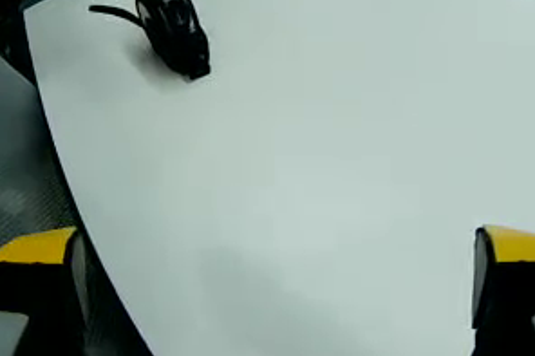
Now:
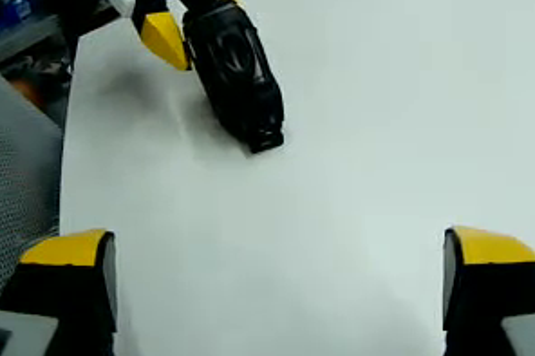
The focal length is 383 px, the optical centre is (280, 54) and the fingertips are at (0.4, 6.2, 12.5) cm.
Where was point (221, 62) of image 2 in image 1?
[168, 18]
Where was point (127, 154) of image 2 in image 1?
[92, 104]
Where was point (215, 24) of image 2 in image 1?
out of view
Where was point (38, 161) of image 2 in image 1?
[23, 117]
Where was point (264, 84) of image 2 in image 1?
[196, 33]
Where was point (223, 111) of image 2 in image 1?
[168, 55]
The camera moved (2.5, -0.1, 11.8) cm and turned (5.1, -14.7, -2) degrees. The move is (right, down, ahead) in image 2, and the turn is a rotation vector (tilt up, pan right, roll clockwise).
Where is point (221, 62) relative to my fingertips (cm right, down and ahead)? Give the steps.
In image 1: (168, 18)
Lens distortion: too large to triangulate
Depth ≈ 24.5 cm
Right of the camera = (x - centre x) × depth / focal length = (221 - 280) × 24.5 / 383 = -3.8 cm
Down from the camera = (y - centre y) × depth / focal length = (62 - 54) × 24.5 / 383 = 0.5 cm
From the fingertips = (right, down, depth) - fingertips = (-3.8, 0.5, 24.5) - (0.4, 6.2, 12.5) = (-4.2, -5.7, 12.0) cm
Would closing now pinch that exact spot? no
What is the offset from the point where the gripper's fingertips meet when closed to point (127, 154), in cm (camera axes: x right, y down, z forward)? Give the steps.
In image 1: (92, 104)
Lens distortion: too large to triangulate
Depth ≈ 27.4 cm
Right of the camera ≈ -11.9 cm
Down from the camera ≈ 7.8 cm
From the fingertips = (right, down, depth) - fingertips = (-11.9, 7.8, 27.4) - (0.4, 6.2, 12.5) = (-12.3, 1.6, 14.9) cm
Would closing now pinch that exact spot? no
